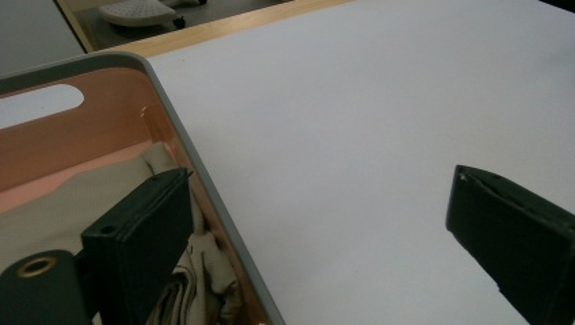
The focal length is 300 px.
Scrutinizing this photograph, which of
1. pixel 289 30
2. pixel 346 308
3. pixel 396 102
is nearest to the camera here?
pixel 346 308

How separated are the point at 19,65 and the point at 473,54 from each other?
1467 millimetres

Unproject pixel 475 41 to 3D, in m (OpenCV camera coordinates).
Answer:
(0.258, -0.168, 0.402)

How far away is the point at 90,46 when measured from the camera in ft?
3.941

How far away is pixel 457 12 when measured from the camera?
0.457m

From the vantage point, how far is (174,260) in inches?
3.20

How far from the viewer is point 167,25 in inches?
65.59

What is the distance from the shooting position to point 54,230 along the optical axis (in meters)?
0.180

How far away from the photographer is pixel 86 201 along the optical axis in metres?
0.201

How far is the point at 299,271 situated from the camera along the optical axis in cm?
20.5

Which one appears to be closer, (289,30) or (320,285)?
(320,285)

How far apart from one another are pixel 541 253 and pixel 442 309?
15.4cm

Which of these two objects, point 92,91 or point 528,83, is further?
point 528,83

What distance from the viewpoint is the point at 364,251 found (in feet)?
0.702

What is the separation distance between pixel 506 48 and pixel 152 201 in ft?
1.593

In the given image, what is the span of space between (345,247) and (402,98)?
0.629 feet

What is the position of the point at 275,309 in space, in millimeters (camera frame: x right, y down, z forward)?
(-4, 54, 108)

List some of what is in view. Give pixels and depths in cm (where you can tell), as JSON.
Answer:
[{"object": "white table", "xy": [379, 122], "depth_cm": 30.0}, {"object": "cloth", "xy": [87, 203], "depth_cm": 19.9}, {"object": "bin wall", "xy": [178, 142]}]
